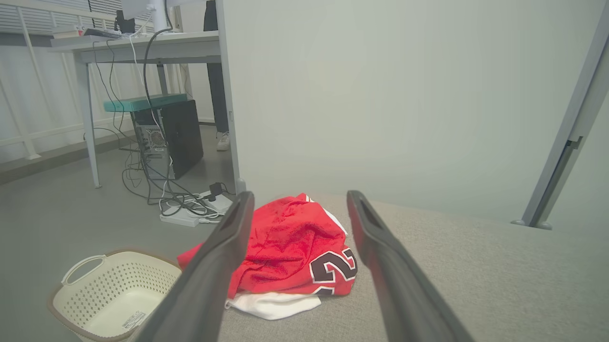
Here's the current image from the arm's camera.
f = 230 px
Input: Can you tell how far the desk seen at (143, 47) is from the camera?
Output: Approx. 0.912 m.
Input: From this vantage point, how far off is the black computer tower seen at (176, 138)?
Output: Approx. 1.608 m.
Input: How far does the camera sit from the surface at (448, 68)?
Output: Approx. 0.608 m.
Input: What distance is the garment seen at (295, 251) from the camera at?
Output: Approx. 0.310 m.
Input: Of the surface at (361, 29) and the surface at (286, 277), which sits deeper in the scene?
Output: The surface at (361, 29).
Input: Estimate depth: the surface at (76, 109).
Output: Approx. 2.025 m.
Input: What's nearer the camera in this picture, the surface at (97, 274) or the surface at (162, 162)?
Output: The surface at (97, 274).
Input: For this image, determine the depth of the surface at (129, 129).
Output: Approx. 2.338 m.
